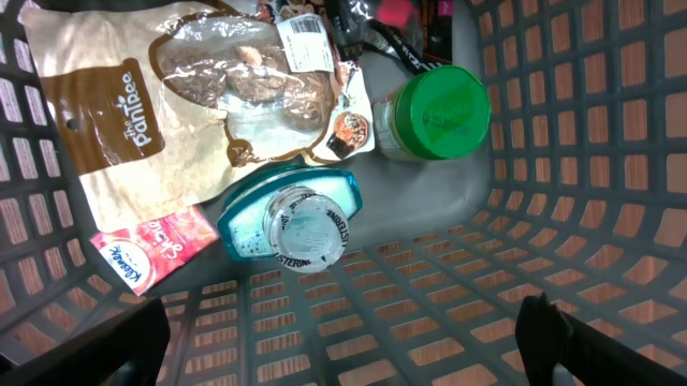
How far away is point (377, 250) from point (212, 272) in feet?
0.454

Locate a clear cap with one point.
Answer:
[291,219]

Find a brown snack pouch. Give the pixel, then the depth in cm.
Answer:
(141,107), 23.8 cm

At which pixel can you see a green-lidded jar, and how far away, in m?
[435, 112], 0.242 m

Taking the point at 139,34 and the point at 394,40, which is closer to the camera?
the point at 139,34

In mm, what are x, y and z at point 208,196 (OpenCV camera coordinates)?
(-100, 2, 258)

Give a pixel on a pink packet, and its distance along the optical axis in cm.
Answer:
(151, 247), 25.0 cm

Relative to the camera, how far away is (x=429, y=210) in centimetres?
33.8

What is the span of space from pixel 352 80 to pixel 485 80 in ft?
0.437

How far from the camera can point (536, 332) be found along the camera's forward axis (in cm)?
8.6

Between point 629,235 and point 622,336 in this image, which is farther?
point 629,235

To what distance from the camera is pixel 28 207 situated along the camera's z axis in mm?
206

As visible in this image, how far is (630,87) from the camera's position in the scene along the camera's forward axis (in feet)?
0.721

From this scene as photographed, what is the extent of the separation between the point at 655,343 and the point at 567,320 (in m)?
0.123

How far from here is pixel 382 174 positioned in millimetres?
325

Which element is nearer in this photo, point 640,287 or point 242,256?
point 242,256

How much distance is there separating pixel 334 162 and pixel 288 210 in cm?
15.3

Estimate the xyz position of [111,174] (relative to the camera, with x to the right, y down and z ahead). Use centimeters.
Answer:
(-16.0, -1.4, 23.7)

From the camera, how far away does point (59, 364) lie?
6.1cm

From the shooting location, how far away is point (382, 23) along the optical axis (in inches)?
10.78

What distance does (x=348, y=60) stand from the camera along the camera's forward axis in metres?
0.290
